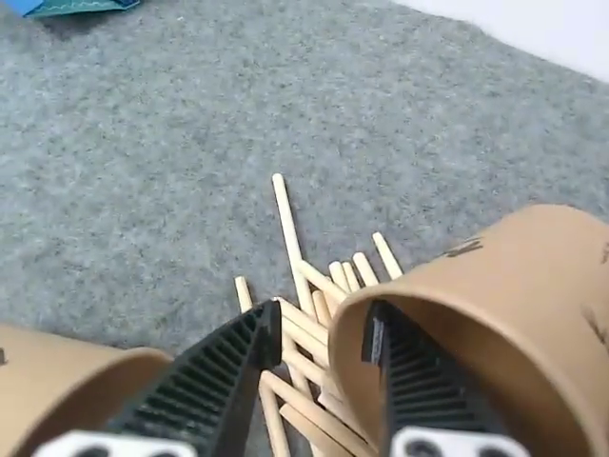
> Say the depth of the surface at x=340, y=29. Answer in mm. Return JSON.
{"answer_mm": 303}
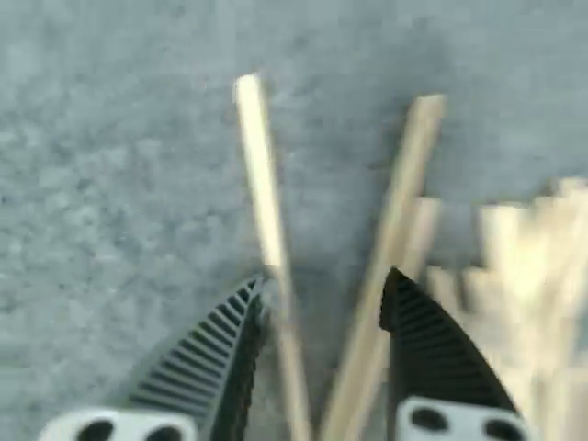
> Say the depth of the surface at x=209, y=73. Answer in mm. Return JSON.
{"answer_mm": 108}
